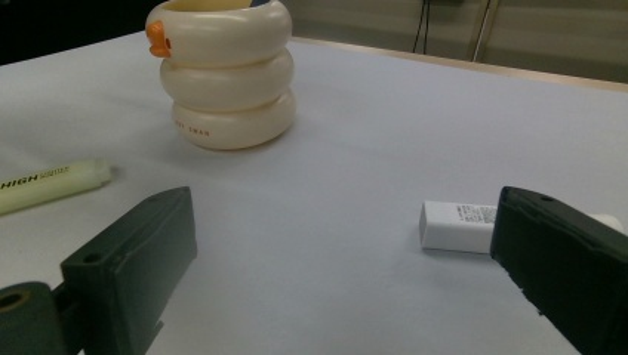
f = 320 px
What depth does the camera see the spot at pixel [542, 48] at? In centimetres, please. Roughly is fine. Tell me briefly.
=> That's 123 cm.
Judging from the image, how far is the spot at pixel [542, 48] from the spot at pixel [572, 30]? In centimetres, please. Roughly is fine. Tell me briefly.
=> approx 10 cm
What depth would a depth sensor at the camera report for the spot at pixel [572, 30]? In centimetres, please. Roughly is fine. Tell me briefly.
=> That's 117 cm.
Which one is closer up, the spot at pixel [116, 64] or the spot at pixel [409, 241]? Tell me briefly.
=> The spot at pixel [409, 241] is closest.
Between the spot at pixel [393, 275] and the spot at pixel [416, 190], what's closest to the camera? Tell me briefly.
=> The spot at pixel [393, 275] is nearer.
